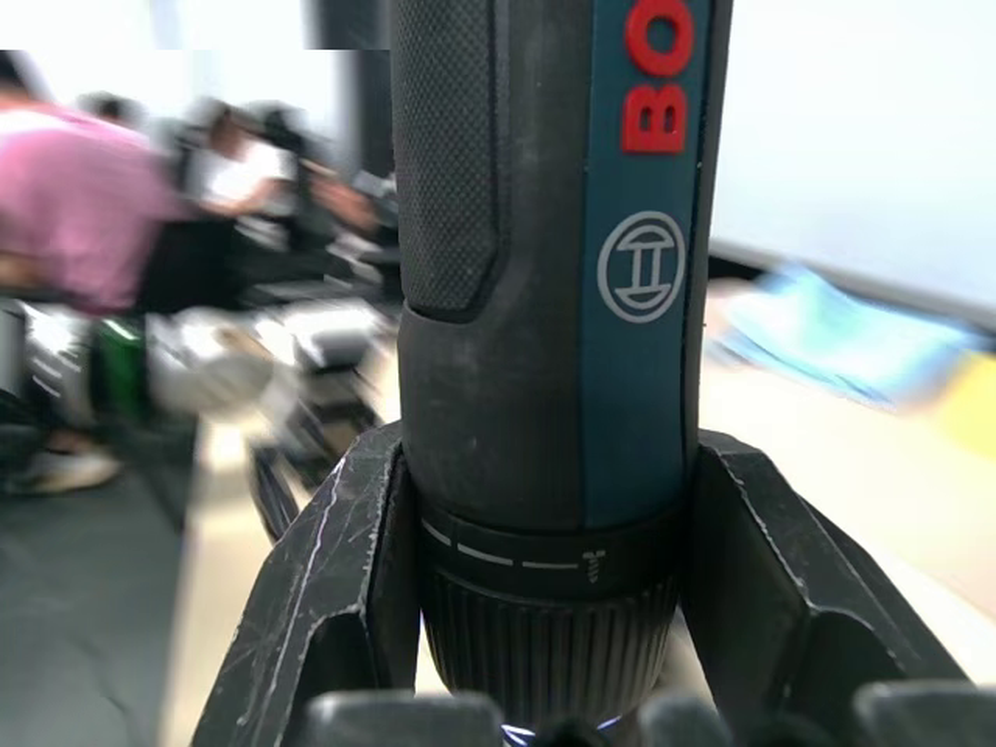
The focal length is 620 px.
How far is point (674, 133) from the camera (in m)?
0.06
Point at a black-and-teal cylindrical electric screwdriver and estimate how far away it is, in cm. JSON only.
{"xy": [557, 120], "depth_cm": 5.7}
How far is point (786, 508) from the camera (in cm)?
6.5
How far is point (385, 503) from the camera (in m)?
0.07
